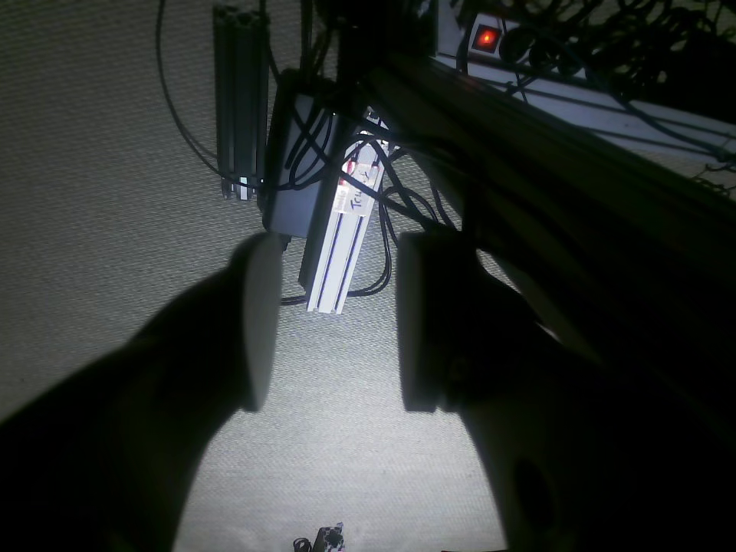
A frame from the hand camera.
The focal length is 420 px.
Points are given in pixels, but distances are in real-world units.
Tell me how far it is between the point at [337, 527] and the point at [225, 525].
About 31.6 cm
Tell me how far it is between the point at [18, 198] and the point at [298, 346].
About 49.7 cm
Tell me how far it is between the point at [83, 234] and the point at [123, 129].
About 18.4 cm
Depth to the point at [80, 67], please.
About 49.7 cm
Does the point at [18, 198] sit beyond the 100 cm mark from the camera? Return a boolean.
False
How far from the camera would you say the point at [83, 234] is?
About 61.3 cm
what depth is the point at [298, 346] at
About 80.0 cm
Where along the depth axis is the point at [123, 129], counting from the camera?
About 54.2 cm
